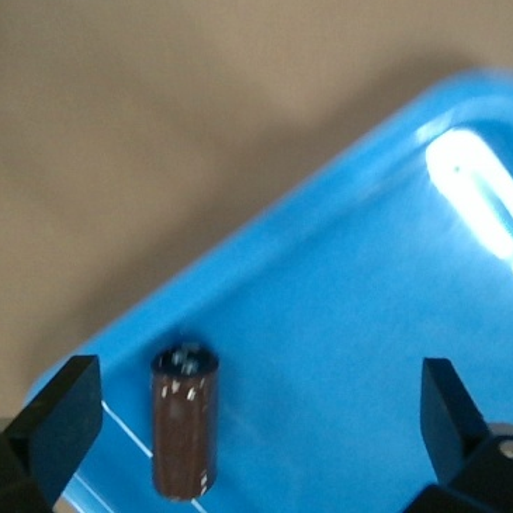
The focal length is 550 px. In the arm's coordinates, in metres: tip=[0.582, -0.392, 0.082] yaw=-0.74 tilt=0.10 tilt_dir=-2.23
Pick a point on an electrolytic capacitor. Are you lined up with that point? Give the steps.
Electrolytic capacitor: pixel (184, 420)
Spot straight below the gripper: (270, 287)
Error right in the picture ≈ -0.035 m
Error up in the picture ≈ -0.047 m
Picture right, in the arm's axes = (cos(yaw), sin(yaw)) = (cos(-0.74), sin(-0.74)) = (0.738, -0.674)
Picture up, in the arm's axes = (-sin(yaw), cos(yaw)) = (0.674, 0.738)
Move = error right × picture right + error up × picture up = -0.035 × (0.738, -0.674) + (-0.047) × (0.674, 0.738) = (-0.058, -0.011) m
New position = tip + move = (0.582, -0.392) + (-0.058, -0.011) = (0.524, -0.403) m
Distance to move = √((-0.058)² + (-0.011)²) = 0.059 m
Lined up (within 0.02 m)? 0.059 ≥ 0.02, so no
